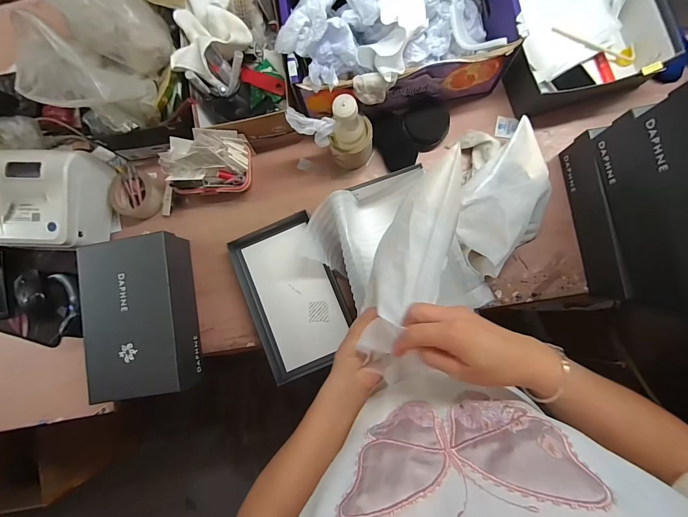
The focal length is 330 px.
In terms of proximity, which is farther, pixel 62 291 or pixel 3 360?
pixel 3 360

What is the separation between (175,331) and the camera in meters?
0.611

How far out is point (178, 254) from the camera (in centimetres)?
66.9

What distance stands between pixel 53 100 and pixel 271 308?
0.513m

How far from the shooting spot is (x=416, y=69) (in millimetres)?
566

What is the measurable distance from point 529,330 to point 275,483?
1065 millimetres

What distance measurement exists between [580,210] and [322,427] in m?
0.605

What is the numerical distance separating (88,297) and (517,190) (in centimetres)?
81.0

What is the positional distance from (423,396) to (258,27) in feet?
2.493

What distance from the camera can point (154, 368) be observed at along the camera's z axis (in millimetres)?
606

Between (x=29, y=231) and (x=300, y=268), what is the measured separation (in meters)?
0.513

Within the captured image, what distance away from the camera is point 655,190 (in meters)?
0.467

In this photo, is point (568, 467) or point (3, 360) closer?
point (568, 467)

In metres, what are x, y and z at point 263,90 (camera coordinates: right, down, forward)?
(-0.169, -0.350, 0.691)

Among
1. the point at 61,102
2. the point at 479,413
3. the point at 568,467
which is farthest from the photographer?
the point at 61,102

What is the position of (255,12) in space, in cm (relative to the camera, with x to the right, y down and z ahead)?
(-17.9, -49.8, 67.2)

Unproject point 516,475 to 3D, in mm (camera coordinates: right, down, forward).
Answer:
(123, 155, 236)

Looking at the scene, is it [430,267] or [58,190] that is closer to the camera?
[430,267]

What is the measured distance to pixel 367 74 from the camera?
56.1 cm

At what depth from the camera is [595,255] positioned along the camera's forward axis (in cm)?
61.5

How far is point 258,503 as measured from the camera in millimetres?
362

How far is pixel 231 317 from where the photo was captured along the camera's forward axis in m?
0.705

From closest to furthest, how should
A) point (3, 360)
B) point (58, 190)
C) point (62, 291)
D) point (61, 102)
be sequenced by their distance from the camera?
point (61, 102)
point (58, 190)
point (62, 291)
point (3, 360)
